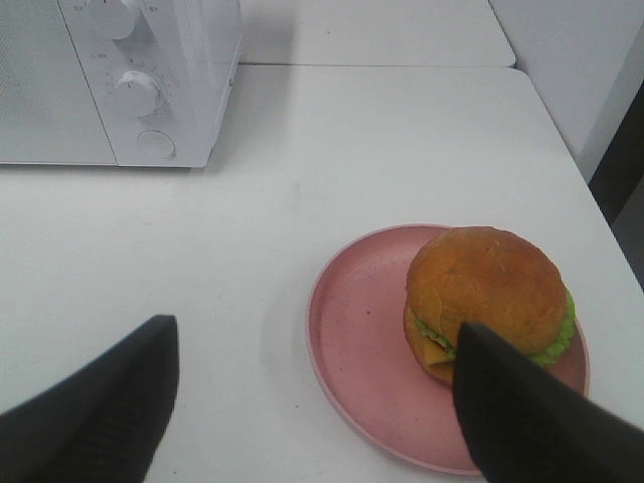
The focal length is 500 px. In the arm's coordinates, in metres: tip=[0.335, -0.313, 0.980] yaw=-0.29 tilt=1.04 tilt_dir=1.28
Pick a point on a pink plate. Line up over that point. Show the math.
Pink plate: pixel (352, 337)
Going straight down, the gripper lands: below the image
Gap right in the image ≈ 0.031 m
Gap up in the image ≈ 0.128 m
Image right, in the arm's axes = (cos(yaw), sin(yaw)) = (cos(-0.29), sin(-0.29)) = (0.958, -0.286)
Image up, in the arm's axes = (-sin(yaw), cos(yaw)) = (0.286, 0.958)
Move = gap right × image right + gap up × image up = 0.031 × (0.958, -0.286) + 0.128 × (0.286, 0.958) = (0.066, 0.114) m
Goal = tip + move = (0.335, -0.313) + (0.066, 0.114) = (0.401, -0.199) m
Distance to move = √(0.066² + 0.114²) = 0.132 m
Lined up to begin with (within 0.02 m)? 0.132 ≥ 0.02, so no
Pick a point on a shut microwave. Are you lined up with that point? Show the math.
Shut microwave: pixel (172, 81)
Going straight down, the gripper lands: below the image
Gap right in the image ≈ -0.127 m
Gap up in the image ≈ 0.335 m
Image right, in the arm's axes = (cos(yaw), sin(yaw)) = (cos(-0.29), sin(-0.29)) = (0.958, -0.286)
Image up, in the arm's axes = (-sin(yaw), cos(yaw)) = (0.286, 0.958)
Move = gap right × image right + gap up × image up = -0.127 × (0.958, -0.286) + 0.335 × (0.286, 0.958) = (-0.026, 0.357) m
Goal = tip + move = (0.335, -0.313) + (-0.026, 0.357) = (0.309, 0.044) m
Distance to move = √((-0.026)² + 0.357²) = 0.358 m
Lined up (within 0.02 m)? 0.358 ≥ 0.02, so no
